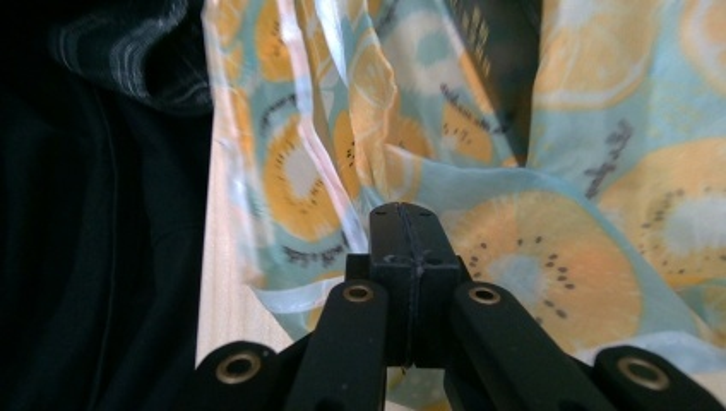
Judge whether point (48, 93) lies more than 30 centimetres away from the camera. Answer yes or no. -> no
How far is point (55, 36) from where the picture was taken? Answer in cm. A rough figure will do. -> It's 22 centimetres away.
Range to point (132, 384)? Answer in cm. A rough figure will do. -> 19 centimetres or so.
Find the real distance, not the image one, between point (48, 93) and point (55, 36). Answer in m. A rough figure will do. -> Approximately 0.03 metres.
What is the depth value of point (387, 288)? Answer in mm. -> Approximately 76 millimetres.
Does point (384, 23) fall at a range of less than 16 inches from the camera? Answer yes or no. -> yes
